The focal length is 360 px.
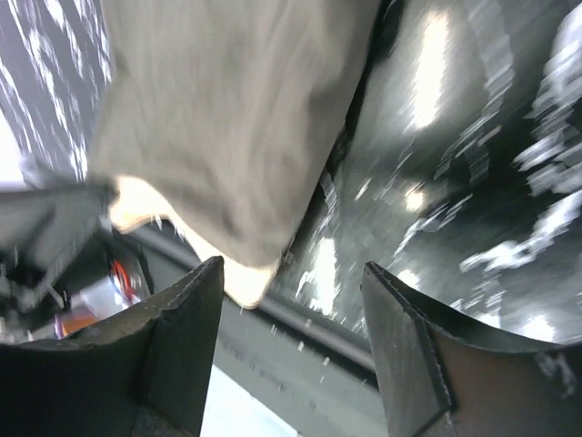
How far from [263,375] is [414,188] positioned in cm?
24.1

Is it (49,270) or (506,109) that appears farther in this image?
(49,270)

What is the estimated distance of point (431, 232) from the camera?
0.492 ft

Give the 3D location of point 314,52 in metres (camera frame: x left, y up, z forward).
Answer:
(-0.007, 0.064, 0.134)

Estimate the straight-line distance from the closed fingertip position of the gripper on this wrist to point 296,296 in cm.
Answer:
9.1

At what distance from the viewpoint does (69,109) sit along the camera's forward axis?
1.164 ft

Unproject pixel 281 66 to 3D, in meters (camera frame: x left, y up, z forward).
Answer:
(0.005, 0.065, 0.147)

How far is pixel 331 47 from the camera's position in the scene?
0.13m

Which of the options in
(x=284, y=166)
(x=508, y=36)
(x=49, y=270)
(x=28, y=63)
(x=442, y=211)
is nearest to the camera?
(x=508, y=36)

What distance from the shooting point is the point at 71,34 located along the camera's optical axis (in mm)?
282

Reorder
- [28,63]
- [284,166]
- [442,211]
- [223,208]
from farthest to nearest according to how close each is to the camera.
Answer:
[28,63], [223,208], [284,166], [442,211]

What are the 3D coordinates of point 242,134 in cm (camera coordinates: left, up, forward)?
(2.6, 4.4, 17.7)

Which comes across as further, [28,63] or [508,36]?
[28,63]

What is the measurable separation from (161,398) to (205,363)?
40mm

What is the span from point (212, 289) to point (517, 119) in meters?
0.12

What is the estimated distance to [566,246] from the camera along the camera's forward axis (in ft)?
0.39

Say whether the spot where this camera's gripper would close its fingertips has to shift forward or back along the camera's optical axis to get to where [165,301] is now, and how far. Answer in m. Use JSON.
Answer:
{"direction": "back", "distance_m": 0.051}

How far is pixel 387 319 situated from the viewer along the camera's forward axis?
0.11 m

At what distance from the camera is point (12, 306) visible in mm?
210

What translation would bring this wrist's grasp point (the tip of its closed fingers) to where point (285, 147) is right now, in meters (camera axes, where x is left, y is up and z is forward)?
(0.002, 0.053, 0.011)

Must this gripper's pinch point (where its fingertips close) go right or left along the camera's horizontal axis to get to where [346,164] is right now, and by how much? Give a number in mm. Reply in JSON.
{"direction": "right", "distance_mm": 25}

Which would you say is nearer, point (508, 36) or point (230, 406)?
point (508, 36)

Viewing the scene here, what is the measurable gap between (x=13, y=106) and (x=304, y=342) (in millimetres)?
510

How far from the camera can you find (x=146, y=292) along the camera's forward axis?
0.42 meters

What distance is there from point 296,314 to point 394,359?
14.9 centimetres

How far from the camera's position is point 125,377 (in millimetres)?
64

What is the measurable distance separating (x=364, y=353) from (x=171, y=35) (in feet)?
0.69
